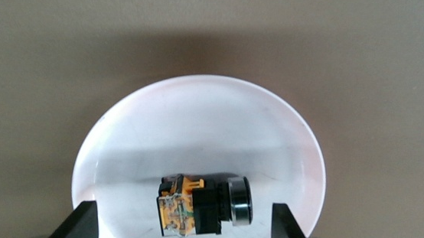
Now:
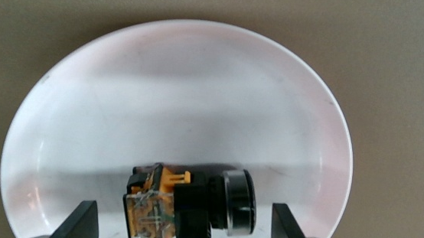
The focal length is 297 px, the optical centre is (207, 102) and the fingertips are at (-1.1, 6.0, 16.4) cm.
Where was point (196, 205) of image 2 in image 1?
[209, 203]
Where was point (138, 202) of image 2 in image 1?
[167, 202]
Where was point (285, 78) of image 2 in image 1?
[270, 108]
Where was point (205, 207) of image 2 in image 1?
[215, 205]
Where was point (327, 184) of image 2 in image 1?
[309, 187]
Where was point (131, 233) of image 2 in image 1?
[162, 225]
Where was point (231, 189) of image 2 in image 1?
[233, 191]
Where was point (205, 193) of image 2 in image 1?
[215, 195]
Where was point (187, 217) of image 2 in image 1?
[202, 213]
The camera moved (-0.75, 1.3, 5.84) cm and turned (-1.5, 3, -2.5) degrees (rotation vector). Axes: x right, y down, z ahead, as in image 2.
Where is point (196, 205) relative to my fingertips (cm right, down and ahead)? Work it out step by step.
Match in image 1: (209, 203)
Lens distortion: small, but the shift is too small to rely on once the turn is undone
Depth ≈ 14.9 cm
Right of the camera = (x − centre x) × depth ÷ focal length = (196 − 207) × 14.9 ÷ 297 = -0.6 cm
Down from the camera = (y − centre y) × depth ÷ focal length = (205 − 102) × 14.9 ÷ 297 = 5.2 cm
From the fingertips = (right, down, depth) − fingertips = (-0.6, 5.2, 14.9) − (-1.1, 6.0, 16.4) = (0.5, -0.8, -1.5) cm
If I closed now, would that point be between the fingertips? yes
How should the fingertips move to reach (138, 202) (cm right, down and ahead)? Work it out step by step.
Match in image 1: (167, 202)
Lens distortion: small
With the camera's turn undone = (167, 202) rotated by (1.5, -3, 2.5) degrees = (147, 192)
Shift in y = 192 − 202 = -10 px
Pixels from centre = 192 − 102 = 90 px
Depth = (focal length × move down − pixels from centre × move ahead) ÷ shift = (297 × 1.3 − 90 × 5.84) ÷ (-10) = (386.1 − 525.6) ÷ (-10) = -139.5 ÷ (-10) = 13.9 cm
Right of the camera = (x − centre x) × depth ÷ focal length = (138 − 207) × 13.9 ÷ 297 = -3.2 cm
Down from the camera = (y − centre y) × depth ÷ focal length = (202 − 102) × 13.9 ÷ 297 = 4.7 cm
From the fingertips = (right, down, depth) − fingertips = (-3.2, 4.7, 13.9) − (-1.1, 6.0, 16.4) = (-2.1, -1.3, -2.5) cm
If I closed now, would that point be between the fingertips? maybe
